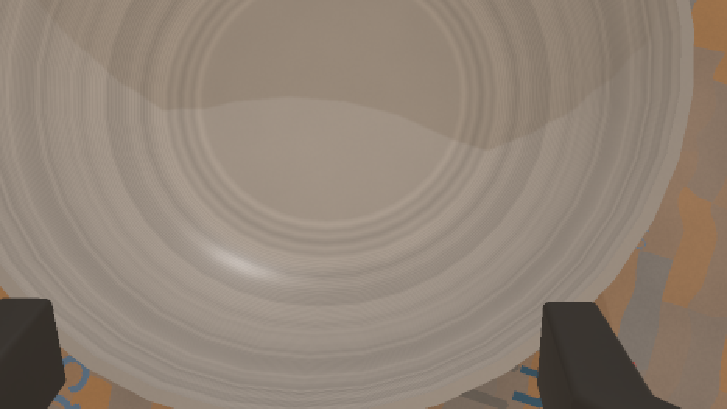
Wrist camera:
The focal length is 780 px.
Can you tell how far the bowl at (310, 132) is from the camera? Approximately 0.230 m.
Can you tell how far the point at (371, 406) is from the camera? Approximately 0.169 m.
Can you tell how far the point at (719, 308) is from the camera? Approximately 0.216 m.
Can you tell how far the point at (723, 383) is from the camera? Approximately 0.212 m.
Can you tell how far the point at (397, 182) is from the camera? Approximately 0.225 m.
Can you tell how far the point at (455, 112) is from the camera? Approximately 0.228 m.
